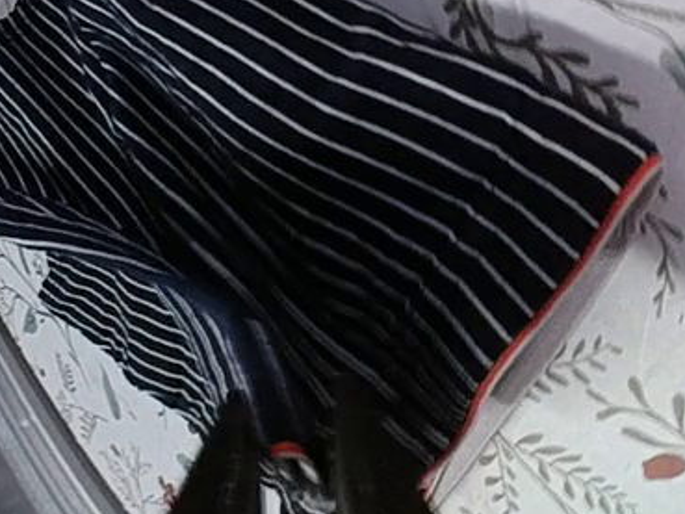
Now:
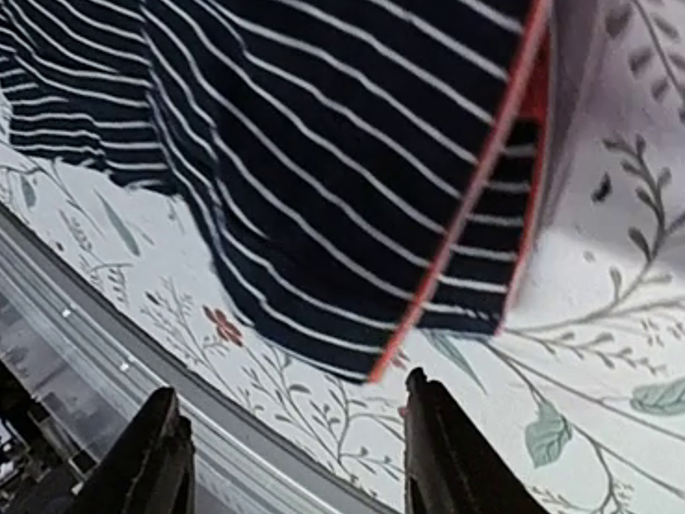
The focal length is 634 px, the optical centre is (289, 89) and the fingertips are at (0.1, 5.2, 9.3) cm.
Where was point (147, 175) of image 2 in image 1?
[158, 390]
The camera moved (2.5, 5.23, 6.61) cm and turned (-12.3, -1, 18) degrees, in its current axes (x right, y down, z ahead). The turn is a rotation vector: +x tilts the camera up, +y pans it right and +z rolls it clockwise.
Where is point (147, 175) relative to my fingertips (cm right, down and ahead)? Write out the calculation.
Match in image 1: (158, 390)
Lens distortion: significant, but it mostly cancels in the depth
Without the rotation = (158, 390) rotated by (12.3, 1, -18) degrees = (250, 259)
Parallax in x = 250 − 147 = 103 px
Pixels from centre = 250 − 289 = -39 px
Depth = (focal length × move right − pixels from centre × move ahead) / parallax = (634 × 2.5 − (-39) × 6.61) / 103 = (1585 − (-257.79)) / 103 = 1842.79 / 103 = 17.9 cm
Right of the camera = (x − centre x) × depth / focal length = (147 − 289) × 17.9 / 634 = -4.0 cm
Down from the camera = (y − centre y) × depth / focal length = (175 − 89) × 17.9 / 634 = 2.4 cm
Offset = (right, down, depth) − fingertips = (-4.0, 2.4, 17.9) − (0.1, 5.2, 9.3) = (-4.1, -2.8, 8.6) cm
Between the fingers? no
